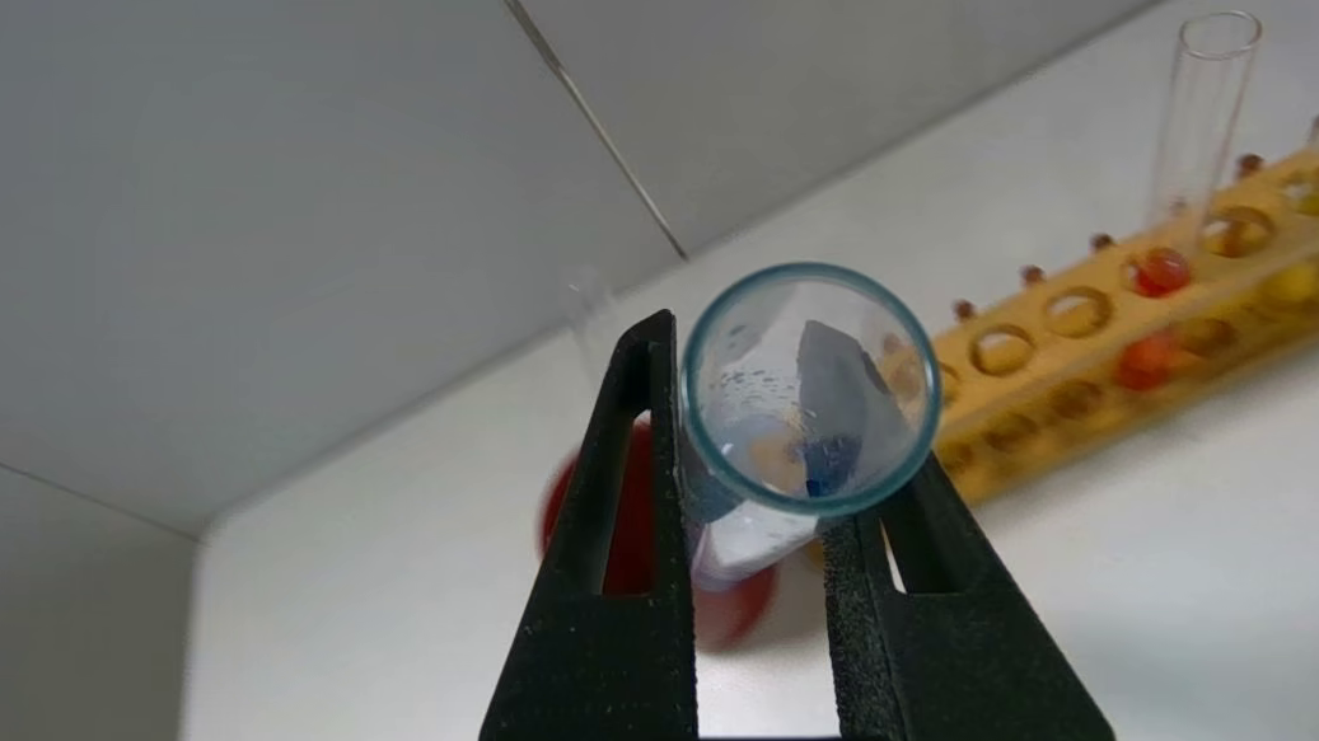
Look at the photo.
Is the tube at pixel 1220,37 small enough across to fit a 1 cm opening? no
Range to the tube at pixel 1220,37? 21.4 cm
